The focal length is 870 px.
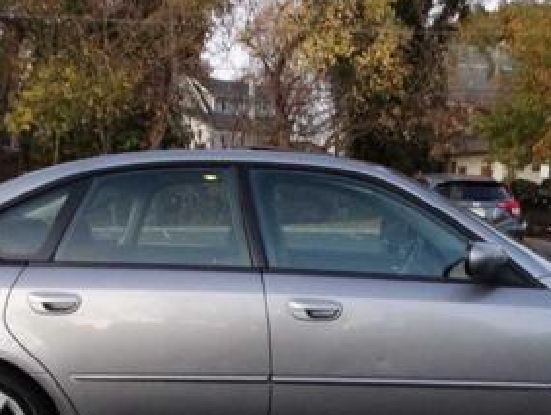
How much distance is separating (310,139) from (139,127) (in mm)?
4795

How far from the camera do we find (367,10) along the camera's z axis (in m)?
23.4

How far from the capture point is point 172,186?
384 cm

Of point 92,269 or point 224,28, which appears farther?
point 224,28

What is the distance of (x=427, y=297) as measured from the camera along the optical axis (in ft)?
11.6

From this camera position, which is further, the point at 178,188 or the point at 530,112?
the point at 530,112

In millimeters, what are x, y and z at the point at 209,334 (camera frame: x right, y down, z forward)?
(-265, 508, 3480)

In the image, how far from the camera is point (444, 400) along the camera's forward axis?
348 centimetres

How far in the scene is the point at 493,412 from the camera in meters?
3.48

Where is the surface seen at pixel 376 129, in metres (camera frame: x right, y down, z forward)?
(2.94, -2.22, 25.65)

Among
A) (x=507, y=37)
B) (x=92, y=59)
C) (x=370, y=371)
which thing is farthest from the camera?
(x=507, y=37)

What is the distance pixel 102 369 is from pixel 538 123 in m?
31.9

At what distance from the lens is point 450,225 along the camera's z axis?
371 cm

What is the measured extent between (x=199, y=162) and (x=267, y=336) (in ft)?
2.84

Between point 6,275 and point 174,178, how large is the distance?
0.81 metres

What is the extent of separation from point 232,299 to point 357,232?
64 centimetres

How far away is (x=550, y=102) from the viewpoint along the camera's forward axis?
1242 inches

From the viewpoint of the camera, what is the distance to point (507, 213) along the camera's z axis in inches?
667

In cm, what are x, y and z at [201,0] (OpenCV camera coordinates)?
(-170, -472, 2091)

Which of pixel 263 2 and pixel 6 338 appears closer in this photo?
pixel 6 338

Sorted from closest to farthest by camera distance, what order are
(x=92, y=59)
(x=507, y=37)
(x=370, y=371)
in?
(x=370, y=371) < (x=92, y=59) < (x=507, y=37)

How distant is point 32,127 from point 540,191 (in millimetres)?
14125

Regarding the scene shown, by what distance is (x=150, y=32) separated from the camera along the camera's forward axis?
21.0 metres
